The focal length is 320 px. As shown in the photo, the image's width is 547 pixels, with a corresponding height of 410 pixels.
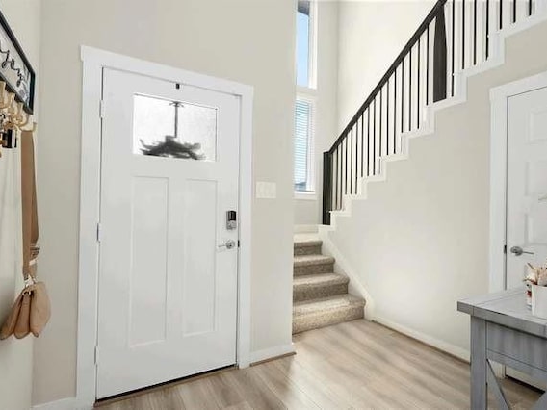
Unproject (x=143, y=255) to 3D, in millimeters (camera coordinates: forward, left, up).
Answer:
(2079, 855, -333)

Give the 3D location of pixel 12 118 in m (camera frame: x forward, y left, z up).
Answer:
(1.13, 0.94, 0.31)

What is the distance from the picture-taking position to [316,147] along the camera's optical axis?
5359 millimetres

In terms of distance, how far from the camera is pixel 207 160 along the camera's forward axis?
7.64 ft

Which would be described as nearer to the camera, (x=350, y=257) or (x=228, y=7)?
(x=228, y=7)

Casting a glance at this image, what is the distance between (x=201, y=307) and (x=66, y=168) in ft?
4.15

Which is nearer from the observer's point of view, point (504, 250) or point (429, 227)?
point (504, 250)

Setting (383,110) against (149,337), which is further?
(383,110)

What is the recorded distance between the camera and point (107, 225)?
1973 mm

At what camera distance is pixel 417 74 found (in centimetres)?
360

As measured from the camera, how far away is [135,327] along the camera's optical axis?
81.0 inches

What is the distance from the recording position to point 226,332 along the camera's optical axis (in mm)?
2407

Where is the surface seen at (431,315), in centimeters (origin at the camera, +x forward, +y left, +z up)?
(287, -142, -99)

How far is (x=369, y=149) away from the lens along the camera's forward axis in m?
4.03

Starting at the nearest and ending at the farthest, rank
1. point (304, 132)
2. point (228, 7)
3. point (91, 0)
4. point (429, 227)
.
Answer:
point (91, 0) → point (228, 7) → point (429, 227) → point (304, 132)

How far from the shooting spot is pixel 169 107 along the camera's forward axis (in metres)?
2.20

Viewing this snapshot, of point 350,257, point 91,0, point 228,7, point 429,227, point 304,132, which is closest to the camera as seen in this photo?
point 91,0

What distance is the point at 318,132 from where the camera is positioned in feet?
17.7

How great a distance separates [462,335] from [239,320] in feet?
5.97

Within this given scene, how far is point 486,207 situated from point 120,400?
9.57 feet

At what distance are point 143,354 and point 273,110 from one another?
6.70ft

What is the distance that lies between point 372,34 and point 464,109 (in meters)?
3.00

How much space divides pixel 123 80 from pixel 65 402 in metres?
1.99
